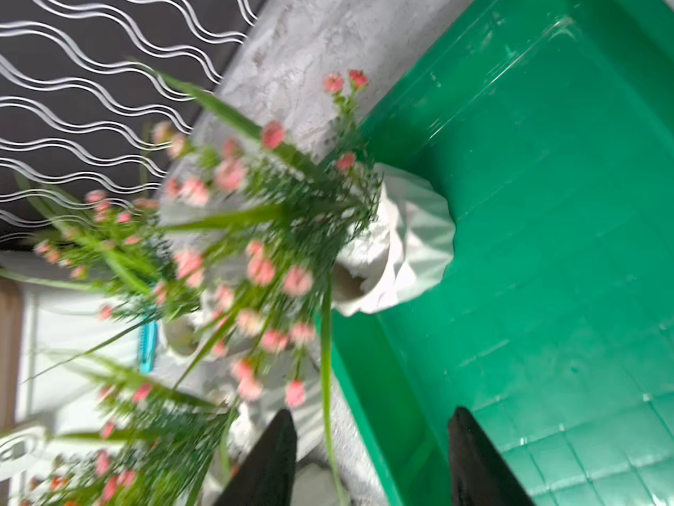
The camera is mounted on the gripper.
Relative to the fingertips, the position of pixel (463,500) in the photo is lower.
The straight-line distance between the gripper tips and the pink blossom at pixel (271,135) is 100 millimetres.
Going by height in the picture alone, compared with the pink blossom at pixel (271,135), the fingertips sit lower.
